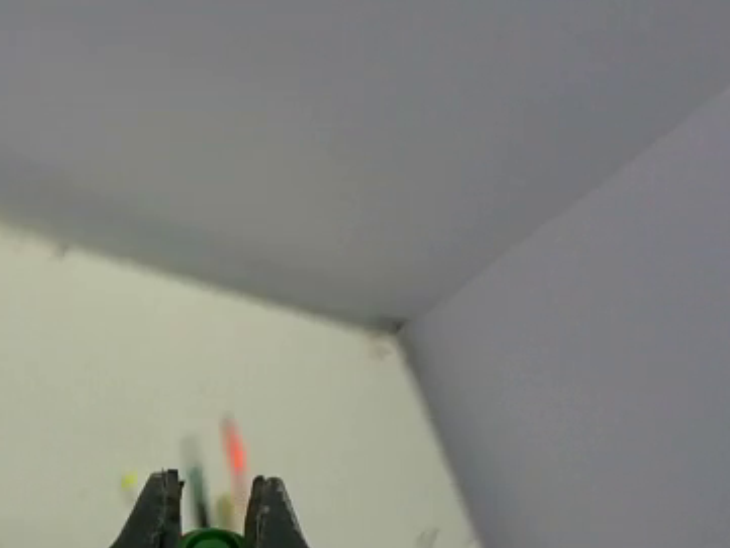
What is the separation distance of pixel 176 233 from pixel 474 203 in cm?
31.0

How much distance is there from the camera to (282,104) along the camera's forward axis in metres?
0.634

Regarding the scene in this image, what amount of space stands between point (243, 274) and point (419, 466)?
0.995ft

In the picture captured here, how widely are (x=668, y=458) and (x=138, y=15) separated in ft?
2.025

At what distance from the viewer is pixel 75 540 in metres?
0.490

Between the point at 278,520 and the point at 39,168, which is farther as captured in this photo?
the point at 39,168

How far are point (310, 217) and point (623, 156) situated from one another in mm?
345

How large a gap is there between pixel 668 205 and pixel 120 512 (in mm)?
624

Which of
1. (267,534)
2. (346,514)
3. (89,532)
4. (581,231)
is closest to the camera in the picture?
(267,534)

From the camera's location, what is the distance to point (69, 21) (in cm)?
51.2

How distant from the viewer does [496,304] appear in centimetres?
94.2

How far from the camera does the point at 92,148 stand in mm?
596

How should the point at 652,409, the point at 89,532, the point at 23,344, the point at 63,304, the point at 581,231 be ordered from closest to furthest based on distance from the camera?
the point at 89,532
the point at 23,344
the point at 63,304
the point at 652,409
the point at 581,231

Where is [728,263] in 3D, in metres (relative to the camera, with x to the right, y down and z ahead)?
(0.347, -0.007, 0.798)

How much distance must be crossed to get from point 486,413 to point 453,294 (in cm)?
15.2

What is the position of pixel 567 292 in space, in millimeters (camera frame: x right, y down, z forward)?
(219, 22, 894)

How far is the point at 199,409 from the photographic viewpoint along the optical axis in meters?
0.670

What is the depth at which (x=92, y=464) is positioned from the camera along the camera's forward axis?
0.542 m

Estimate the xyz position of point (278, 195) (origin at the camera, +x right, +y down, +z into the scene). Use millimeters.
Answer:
(-79, -70, 713)

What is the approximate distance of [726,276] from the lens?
2.613 feet

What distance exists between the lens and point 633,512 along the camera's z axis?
783 mm

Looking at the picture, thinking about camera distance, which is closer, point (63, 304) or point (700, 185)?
point (63, 304)
